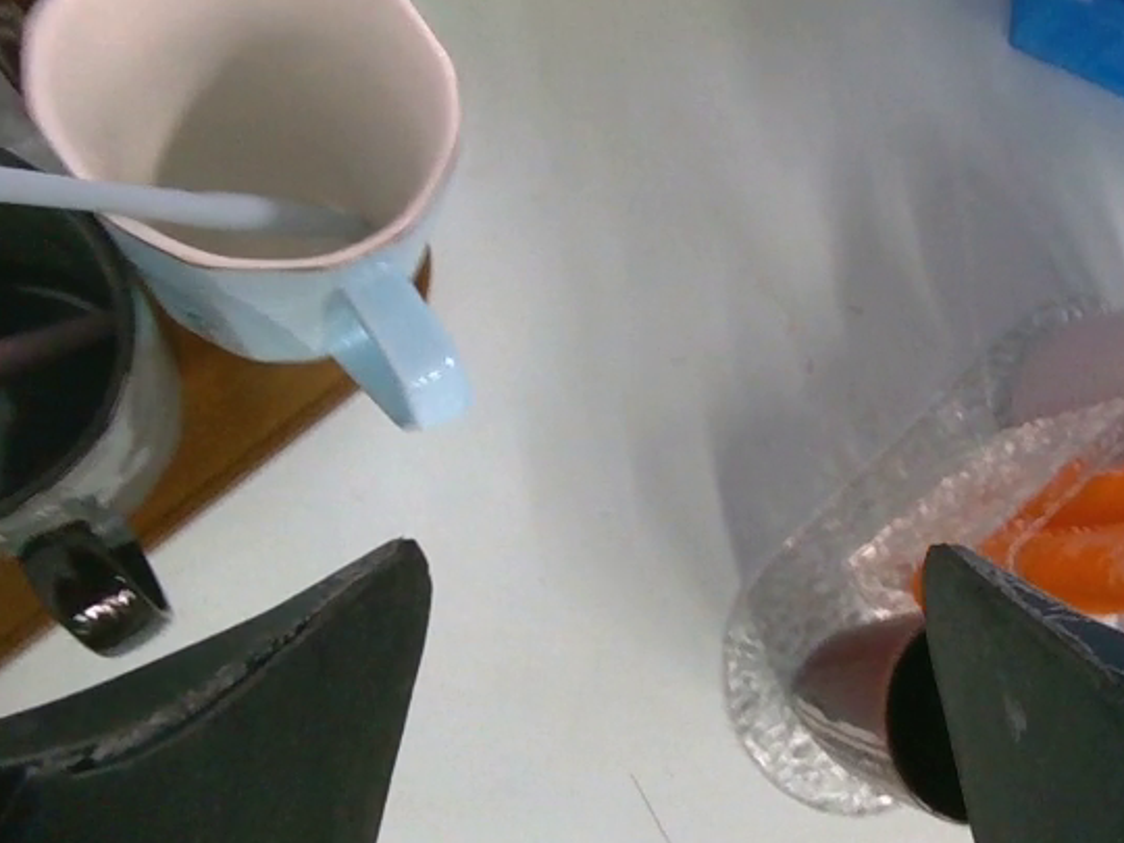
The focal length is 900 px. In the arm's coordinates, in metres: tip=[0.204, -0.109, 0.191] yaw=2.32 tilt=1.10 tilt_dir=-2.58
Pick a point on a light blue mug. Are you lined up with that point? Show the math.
Light blue mug: at (244, 92)
Spot straight below the gripper: (503, 605)
Error right in the picture: about -0.086 m
Error up in the picture: about 0.131 m
Picture right, in the arm's axes = (cos(yaw), sin(yaw)) = (cos(2.32), sin(2.32)) = (-0.681, 0.732)
Picture up, in the arm's axes = (-sin(yaw), cos(yaw)) = (-0.732, -0.681)
Move = error right * picture right + error up * picture up = -0.086 * (-0.681, 0.732) + 0.131 * (-0.732, -0.681) = (-0.037, -0.152) m
New position = tip + move = (0.204, -0.109) + (-0.037, -0.152) = (0.167, -0.261) m
Length of the move = sqrt((-0.037)^2 + (-0.152)^2) = 0.156 m
Lined up (within 0.02 m)? 0.156 >= 0.02, so no
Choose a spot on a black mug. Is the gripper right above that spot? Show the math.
Black mug: at (5, 267)
Spot straight below the gripper: (503, 605)
Error right in the picture: about -0.148 m
Error up in the picture: about 0.092 m
Picture right, in the arm's axes = (cos(yaw), sin(yaw)) = (cos(2.32), sin(2.32)) = (-0.681, 0.732)
Picture up, in the arm's axes = (-sin(yaw), cos(yaw)) = (-0.732, -0.681)
Move = error right * picture right + error up * picture up = -0.148 * (-0.681, 0.732) + 0.092 * (-0.732, -0.681) = (0.033, -0.171) m
New position = tip + move = (0.204, -0.109) + (0.033, -0.171) = (0.237, -0.280) m
Length of the move = sqrt(0.033^2 + (-0.171)^2) = 0.174 m
Lined up (within 0.02 m)? 0.174 >= 0.02, so no
